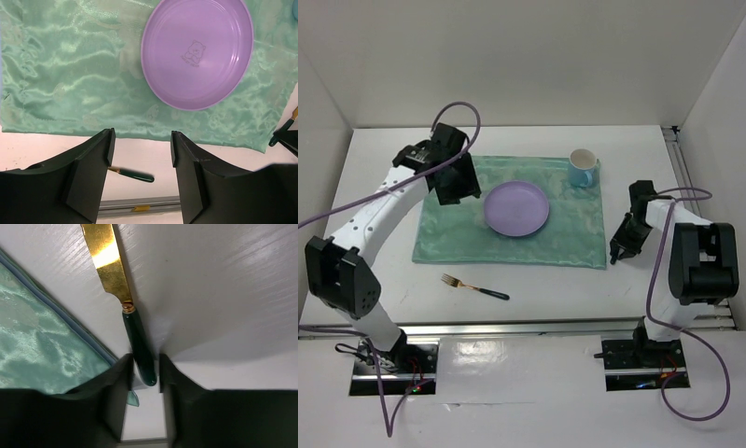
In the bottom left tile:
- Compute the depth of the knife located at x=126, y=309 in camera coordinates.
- ~0.114 metres
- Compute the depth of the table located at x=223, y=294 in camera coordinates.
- ~0.102 metres
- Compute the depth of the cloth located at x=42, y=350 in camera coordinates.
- ~0.158 metres
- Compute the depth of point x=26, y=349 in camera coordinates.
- ~0.161 metres
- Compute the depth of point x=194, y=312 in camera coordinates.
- ~0.113 metres
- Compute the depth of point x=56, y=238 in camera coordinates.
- ~0.093 metres
